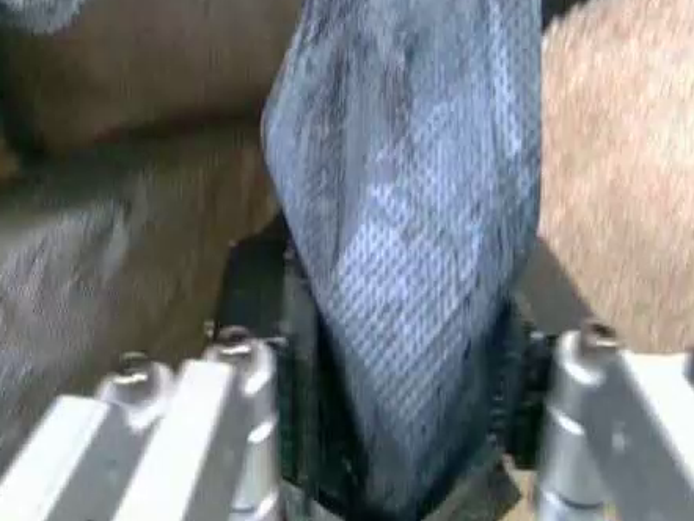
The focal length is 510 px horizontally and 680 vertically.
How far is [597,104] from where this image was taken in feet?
1.641

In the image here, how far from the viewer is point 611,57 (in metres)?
0.511

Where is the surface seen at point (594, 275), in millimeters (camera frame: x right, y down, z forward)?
(207, 9, 440)

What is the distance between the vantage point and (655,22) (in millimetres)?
499

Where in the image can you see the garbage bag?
[413, 209]

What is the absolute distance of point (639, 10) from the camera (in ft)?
1.681

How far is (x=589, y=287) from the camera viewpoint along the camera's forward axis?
17.18 inches

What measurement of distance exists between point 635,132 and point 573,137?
0.051 meters

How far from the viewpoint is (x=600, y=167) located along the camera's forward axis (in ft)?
1.558

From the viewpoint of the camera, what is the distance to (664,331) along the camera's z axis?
1.293 ft

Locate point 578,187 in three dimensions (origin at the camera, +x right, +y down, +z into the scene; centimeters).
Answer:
(21.3, -5.1, 47.8)

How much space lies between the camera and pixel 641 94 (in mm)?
481
